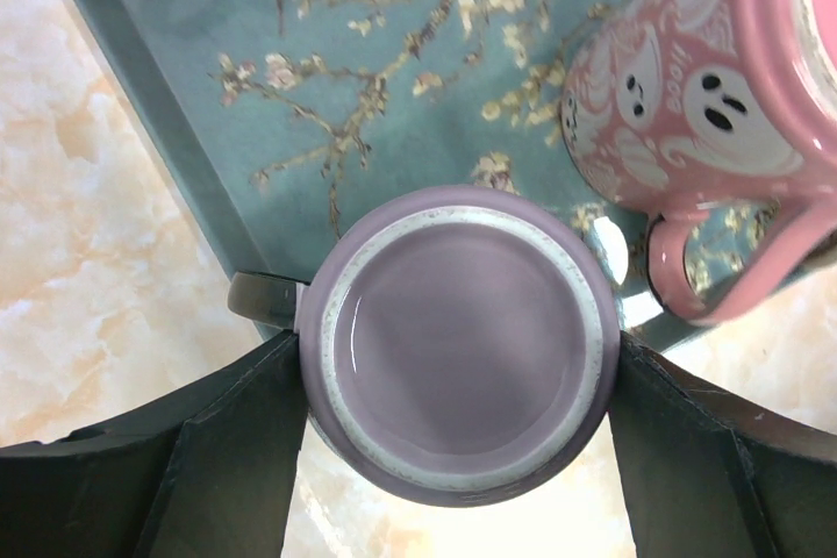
Question: Suppose I rotate this shot 90° clockwise to make it portrait. Will the pink ghost-print mug @ x=746, y=116 sit lower or higher in the frame than the purple mug @ x=458, y=342?
Answer: lower

Question: If this photo were mirrored horizontally, would the purple mug @ x=458, y=342 appear to the left or right of the pink ghost-print mug @ x=746, y=116?
Answer: right

Question: With a dark bar growing down from the image's top, would the pink ghost-print mug @ x=746, y=116 stay uncovered longer than the purple mug @ x=458, y=342?
Answer: no

